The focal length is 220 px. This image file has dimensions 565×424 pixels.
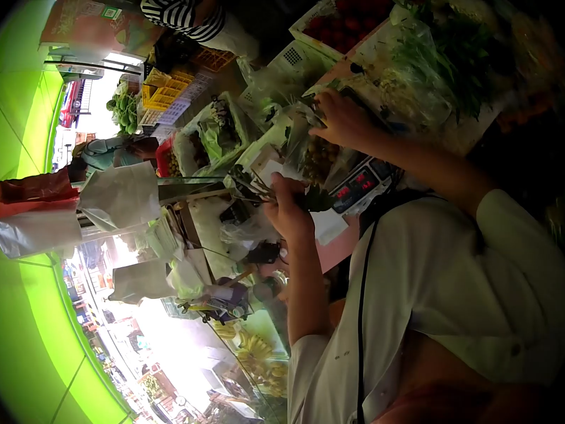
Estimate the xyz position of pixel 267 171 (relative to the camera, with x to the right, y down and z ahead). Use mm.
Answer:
(-50, -135, 717)

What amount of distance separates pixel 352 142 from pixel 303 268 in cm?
28.4

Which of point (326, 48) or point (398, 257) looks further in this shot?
point (326, 48)

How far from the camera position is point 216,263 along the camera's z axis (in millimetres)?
902

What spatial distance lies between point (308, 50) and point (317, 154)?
737 millimetres

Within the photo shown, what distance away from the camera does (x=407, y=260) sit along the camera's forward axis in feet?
0.922

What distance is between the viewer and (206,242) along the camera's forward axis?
880mm

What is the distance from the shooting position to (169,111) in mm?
2365

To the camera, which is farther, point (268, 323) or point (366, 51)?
point (268, 323)

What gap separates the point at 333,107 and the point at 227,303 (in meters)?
0.802

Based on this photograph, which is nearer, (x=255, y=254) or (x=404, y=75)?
(x=404, y=75)

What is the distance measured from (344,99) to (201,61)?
80.40 inches

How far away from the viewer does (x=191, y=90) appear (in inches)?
83.67

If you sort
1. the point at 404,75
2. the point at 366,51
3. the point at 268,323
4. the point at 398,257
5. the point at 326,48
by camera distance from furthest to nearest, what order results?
the point at 268,323 → the point at 326,48 → the point at 366,51 → the point at 404,75 → the point at 398,257

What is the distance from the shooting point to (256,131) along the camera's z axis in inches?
42.24

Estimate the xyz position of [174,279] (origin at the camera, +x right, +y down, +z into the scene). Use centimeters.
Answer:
(-43.6, 27.3, 77.2)

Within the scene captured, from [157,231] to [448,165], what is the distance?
3.219 ft

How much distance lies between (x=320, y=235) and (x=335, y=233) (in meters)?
0.060

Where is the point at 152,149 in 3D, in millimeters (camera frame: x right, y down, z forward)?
(-1047, -505, 1479)

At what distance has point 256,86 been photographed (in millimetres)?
937

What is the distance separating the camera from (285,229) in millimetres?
387

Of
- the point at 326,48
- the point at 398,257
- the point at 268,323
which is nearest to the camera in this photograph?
the point at 398,257

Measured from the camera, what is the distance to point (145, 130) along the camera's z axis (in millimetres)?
2540
